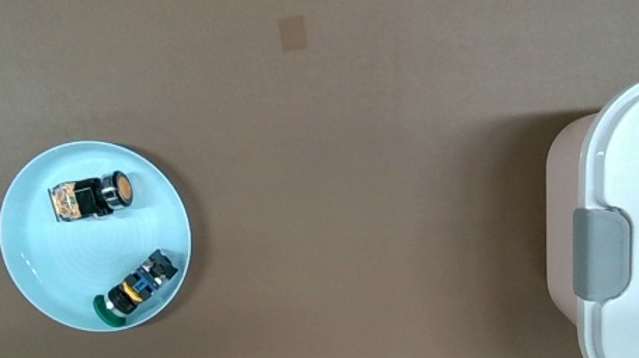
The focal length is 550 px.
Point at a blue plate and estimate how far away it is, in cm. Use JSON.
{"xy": [61, 261], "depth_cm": 54.2}
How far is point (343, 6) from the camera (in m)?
0.50
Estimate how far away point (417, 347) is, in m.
0.55
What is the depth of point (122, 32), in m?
0.51
